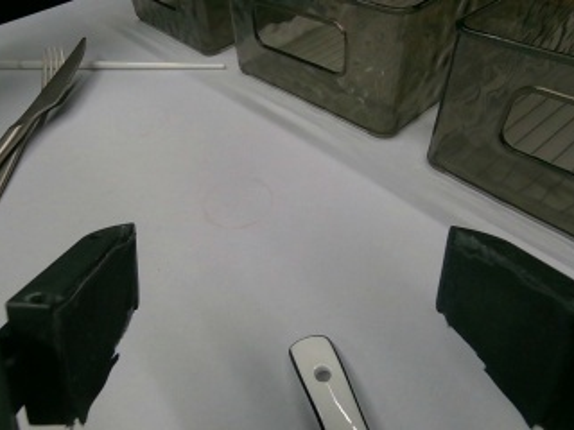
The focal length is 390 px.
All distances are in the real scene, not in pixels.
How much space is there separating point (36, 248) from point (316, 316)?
6.25 inches

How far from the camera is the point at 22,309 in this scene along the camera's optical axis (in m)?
0.056

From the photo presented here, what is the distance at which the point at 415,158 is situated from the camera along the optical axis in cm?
23.2

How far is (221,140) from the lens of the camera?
258mm

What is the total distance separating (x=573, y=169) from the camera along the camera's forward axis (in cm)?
21.7

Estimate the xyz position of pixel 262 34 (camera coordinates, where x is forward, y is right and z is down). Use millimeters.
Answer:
(273, -17, -127)

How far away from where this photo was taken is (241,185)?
227mm

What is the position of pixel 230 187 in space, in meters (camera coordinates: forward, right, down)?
(0.227, -0.033, -0.016)

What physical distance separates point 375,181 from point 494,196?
2.28 inches

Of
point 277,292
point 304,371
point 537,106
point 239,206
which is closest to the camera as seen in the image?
point 304,371

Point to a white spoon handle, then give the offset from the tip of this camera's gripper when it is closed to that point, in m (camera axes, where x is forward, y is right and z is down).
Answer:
(327, 380), offset (0.028, 0.016, 0.053)

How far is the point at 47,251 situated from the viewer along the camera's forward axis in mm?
203

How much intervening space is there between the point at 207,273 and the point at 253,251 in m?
0.025

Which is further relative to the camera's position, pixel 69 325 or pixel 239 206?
pixel 239 206

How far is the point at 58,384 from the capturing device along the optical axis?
0.060 m

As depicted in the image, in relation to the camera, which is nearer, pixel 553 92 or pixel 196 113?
pixel 553 92

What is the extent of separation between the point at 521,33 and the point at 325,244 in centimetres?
16.0

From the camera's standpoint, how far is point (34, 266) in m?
0.197
